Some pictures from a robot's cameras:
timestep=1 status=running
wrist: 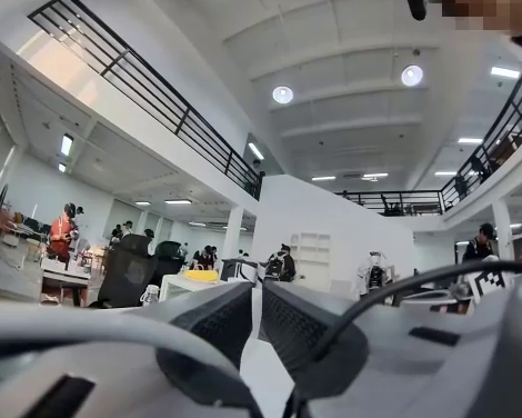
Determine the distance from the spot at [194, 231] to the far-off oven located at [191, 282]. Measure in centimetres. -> Roughly 580 cm
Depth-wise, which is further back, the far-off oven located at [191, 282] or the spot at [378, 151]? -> The spot at [378, 151]
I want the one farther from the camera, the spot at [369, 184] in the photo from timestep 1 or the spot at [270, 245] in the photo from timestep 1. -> The spot at [369, 184] in the photo from timestep 1
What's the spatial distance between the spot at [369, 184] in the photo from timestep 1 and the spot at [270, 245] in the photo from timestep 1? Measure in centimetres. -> Roughly 427 cm
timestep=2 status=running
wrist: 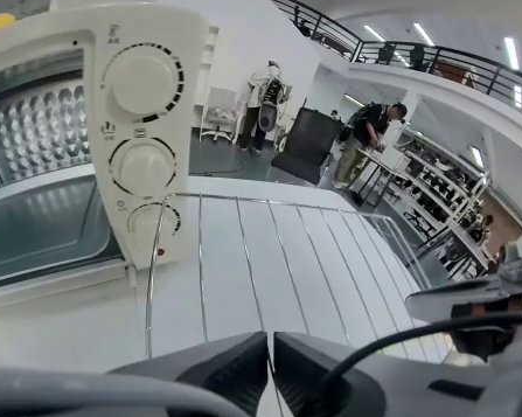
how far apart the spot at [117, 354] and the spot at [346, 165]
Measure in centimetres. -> Roughly 310 cm
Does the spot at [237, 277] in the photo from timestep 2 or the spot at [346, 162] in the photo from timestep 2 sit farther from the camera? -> The spot at [346, 162] in the photo from timestep 2
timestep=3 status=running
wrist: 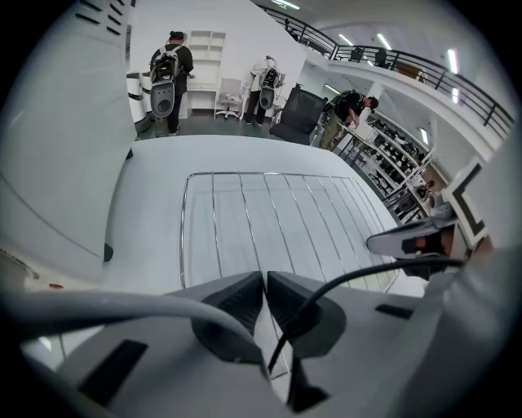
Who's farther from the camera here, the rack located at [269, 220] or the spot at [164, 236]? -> The rack located at [269, 220]
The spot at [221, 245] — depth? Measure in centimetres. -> Roughly 11 cm
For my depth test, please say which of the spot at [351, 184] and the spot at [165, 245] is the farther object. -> The spot at [351, 184]
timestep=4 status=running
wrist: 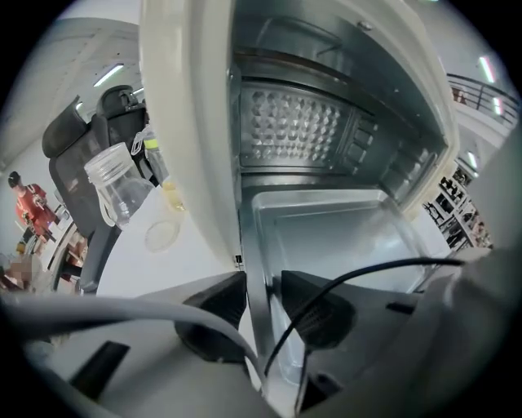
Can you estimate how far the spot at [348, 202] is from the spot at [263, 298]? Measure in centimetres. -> Roughly 16 cm
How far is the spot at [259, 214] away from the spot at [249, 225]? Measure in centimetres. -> Roughly 2 cm
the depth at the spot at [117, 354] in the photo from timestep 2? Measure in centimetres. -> Roughly 11 cm
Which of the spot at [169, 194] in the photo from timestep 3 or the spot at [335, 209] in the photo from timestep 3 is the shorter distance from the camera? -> The spot at [169, 194] in the photo from timestep 3
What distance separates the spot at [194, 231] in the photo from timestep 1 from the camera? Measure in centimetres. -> Roughly 601 cm
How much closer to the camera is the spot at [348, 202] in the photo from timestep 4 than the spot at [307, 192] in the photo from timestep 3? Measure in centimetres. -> 3 cm
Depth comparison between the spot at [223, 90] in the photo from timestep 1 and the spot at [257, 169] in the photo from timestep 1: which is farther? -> The spot at [257, 169] in the photo from timestep 1
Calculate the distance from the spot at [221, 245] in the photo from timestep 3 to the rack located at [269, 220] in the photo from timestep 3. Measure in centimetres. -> Roughly 6 cm
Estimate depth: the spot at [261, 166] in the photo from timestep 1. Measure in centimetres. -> Roughly 582 cm
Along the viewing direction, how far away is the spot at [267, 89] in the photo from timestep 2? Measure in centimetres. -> Roughly 246 cm
